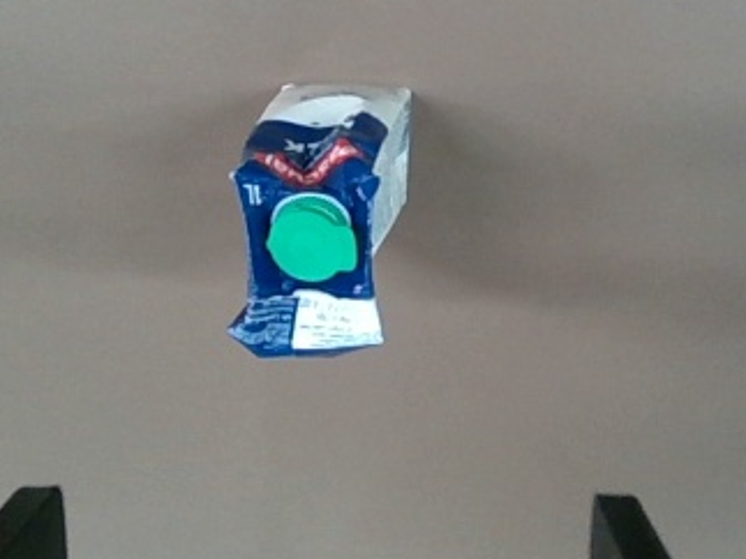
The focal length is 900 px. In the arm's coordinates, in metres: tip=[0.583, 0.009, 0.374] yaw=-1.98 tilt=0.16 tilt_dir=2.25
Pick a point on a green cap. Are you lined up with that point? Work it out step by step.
Green cap: at (310, 239)
Where the gripper would land: (418, 130)
Gap right in the picture ≈ -0.035 m
Gap up in the picture ≈ -0.008 m
Picture right, in the arm's axes = (cos(yaw), sin(yaw)) = (cos(-1.98), sin(-1.98)) = (-0.398, -0.917)
Picture up, in the arm's axes = (-sin(yaw), cos(yaw)) = (0.917, -0.398)
Move = gap right · picture right + gap up · picture up = -0.035 · (-0.398, -0.917) + (-0.008) · (0.917, -0.398) = (0.007, 0.035) m
Goal = tip + move = (0.583, 0.009) + (0.007, 0.035) = (0.590, 0.044) m
Length of the move = √(0.007² + 0.035²) = 0.036 m
Lined up (within 0.02 m)? 0.036 ≥ 0.02, so no
